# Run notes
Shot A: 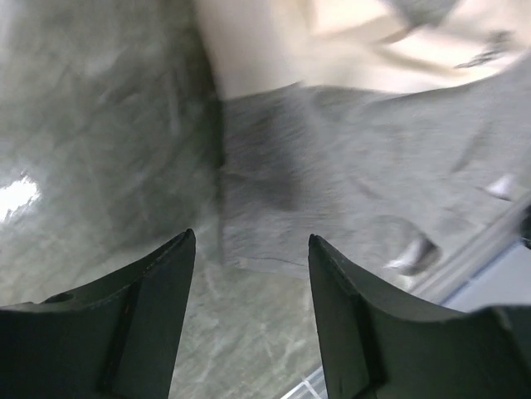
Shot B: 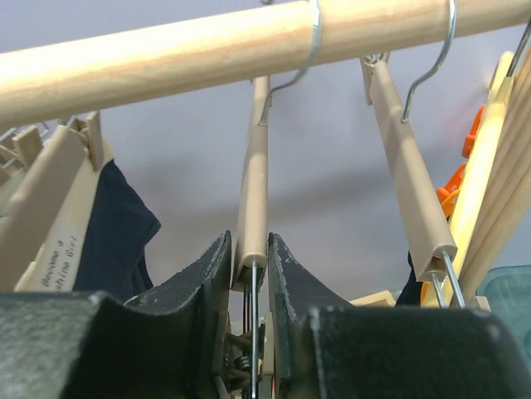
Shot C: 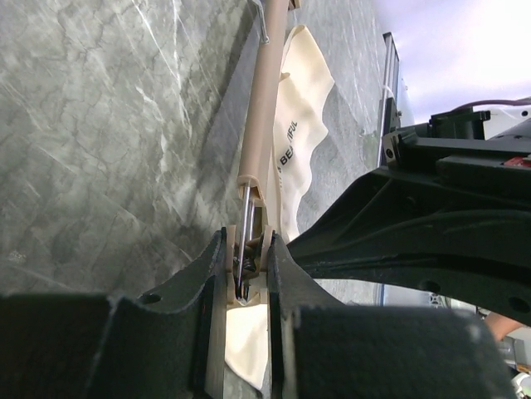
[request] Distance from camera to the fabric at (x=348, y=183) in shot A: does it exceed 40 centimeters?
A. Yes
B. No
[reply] B. No
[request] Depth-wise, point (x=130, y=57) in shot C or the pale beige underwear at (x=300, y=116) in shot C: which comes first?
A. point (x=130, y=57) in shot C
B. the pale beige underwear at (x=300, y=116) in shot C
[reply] A. point (x=130, y=57) in shot C
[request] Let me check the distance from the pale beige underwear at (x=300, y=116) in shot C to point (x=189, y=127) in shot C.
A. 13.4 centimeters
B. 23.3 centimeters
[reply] A. 13.4 centimeters
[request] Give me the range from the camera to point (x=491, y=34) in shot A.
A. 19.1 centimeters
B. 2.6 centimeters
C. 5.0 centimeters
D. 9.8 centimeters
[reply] A. 19.1 centimeters
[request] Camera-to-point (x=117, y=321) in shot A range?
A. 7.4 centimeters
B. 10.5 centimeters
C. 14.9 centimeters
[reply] A. 7.4 centimeters
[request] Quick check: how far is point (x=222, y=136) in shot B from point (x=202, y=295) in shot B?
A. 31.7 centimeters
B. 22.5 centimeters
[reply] A. 31.7 centimeters
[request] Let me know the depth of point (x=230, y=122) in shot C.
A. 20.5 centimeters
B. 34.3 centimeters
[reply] A. 20.5 centimeters
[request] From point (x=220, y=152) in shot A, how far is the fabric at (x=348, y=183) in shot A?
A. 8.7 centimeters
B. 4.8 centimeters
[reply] A. 8.7 centimeters
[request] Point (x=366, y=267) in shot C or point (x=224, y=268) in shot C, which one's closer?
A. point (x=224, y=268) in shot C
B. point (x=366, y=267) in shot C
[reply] A. point (x=224, y=268) in shot C
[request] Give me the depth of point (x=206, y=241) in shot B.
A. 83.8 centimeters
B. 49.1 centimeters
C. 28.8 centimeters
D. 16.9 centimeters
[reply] B. 49.1 centimeters
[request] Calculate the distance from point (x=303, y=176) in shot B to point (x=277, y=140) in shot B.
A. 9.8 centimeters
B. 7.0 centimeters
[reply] B. 7.0 centimeters
